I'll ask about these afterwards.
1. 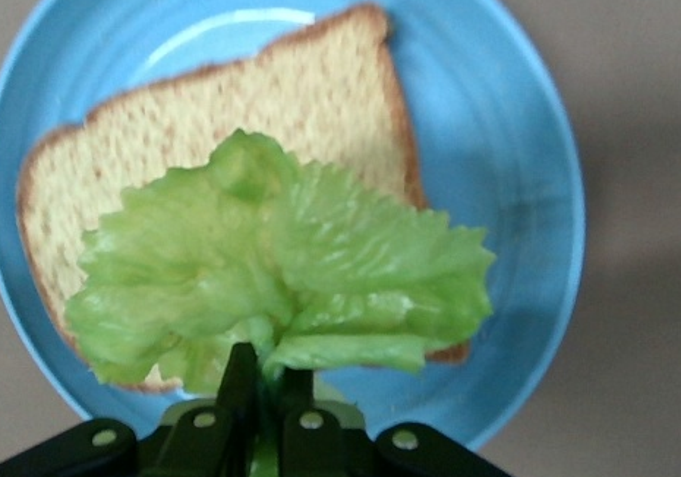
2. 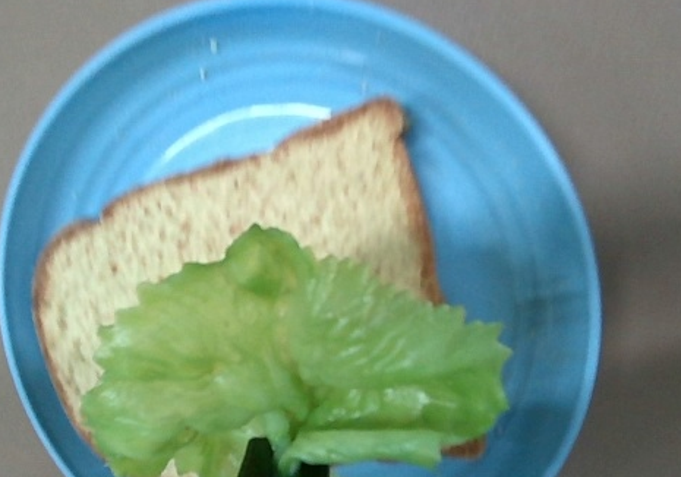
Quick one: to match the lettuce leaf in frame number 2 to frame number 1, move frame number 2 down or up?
up
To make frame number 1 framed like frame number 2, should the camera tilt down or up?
up
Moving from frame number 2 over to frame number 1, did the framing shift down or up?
down
